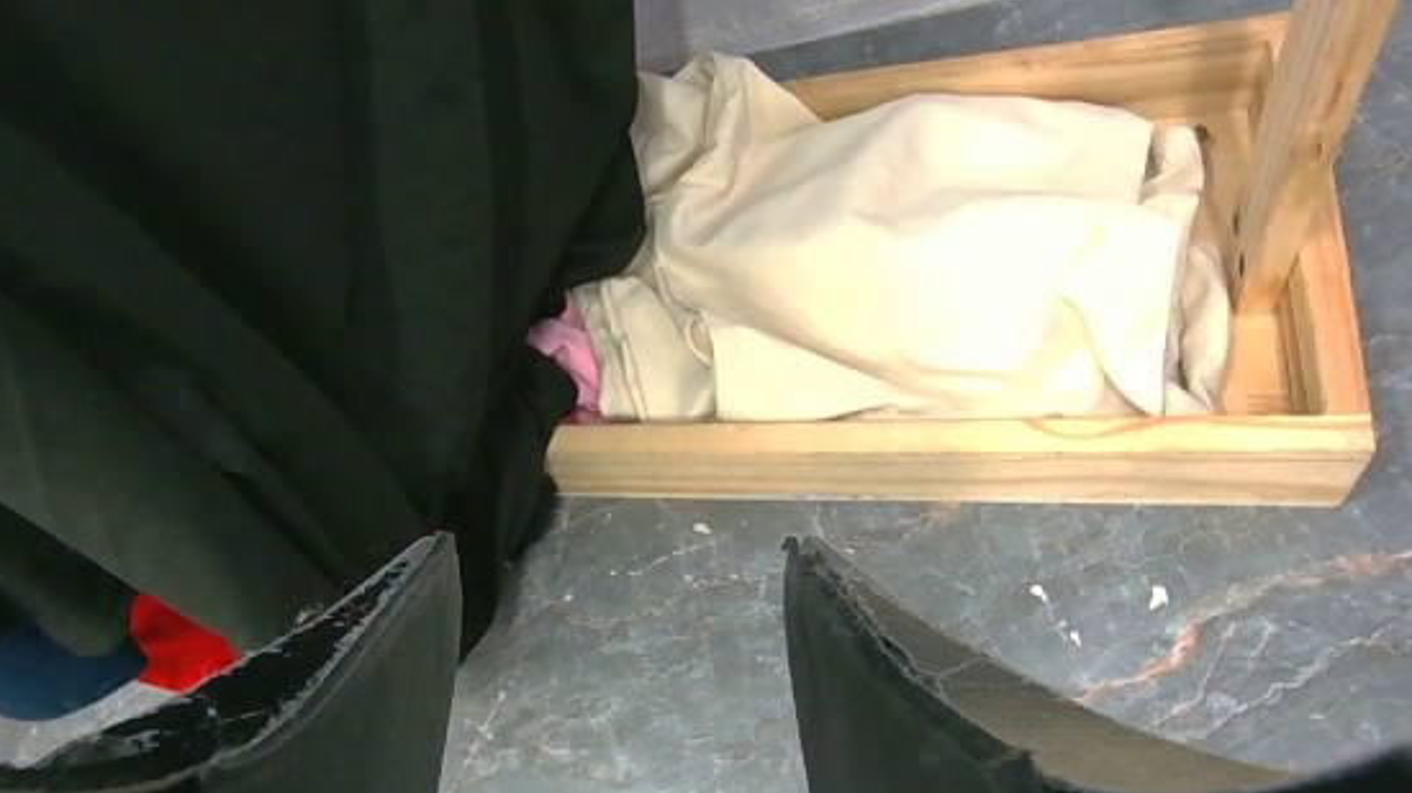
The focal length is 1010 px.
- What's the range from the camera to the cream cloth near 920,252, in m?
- 0.446 metres
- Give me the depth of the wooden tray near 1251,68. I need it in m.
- 0.486 metres
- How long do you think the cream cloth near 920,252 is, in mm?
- 245 millimetres
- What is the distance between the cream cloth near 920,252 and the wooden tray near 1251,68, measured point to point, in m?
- 0.205 metres
